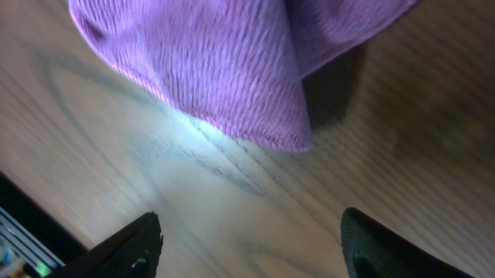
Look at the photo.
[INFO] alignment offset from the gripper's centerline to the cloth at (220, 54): left by 0.8 cm, up by 6.2 cm
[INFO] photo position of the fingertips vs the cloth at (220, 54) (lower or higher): lower
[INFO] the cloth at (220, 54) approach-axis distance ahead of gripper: 1 centimeter
